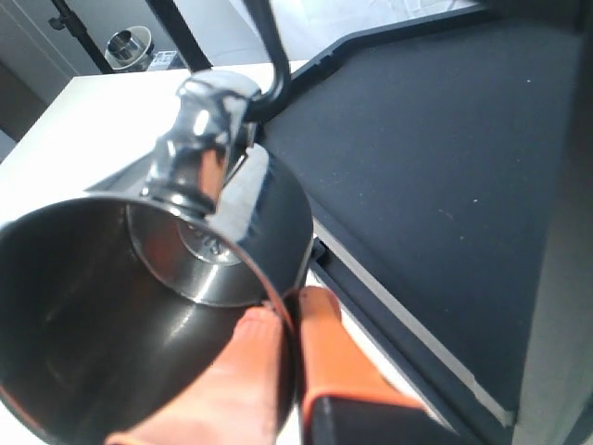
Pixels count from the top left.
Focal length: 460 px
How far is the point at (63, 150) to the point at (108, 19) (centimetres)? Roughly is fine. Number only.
62
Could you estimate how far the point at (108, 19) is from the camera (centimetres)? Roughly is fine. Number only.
113
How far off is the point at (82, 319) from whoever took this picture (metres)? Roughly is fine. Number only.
0.14
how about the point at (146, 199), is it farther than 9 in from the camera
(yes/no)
No
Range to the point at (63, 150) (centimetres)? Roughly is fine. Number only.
66
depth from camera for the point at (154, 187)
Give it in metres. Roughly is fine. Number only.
0.10
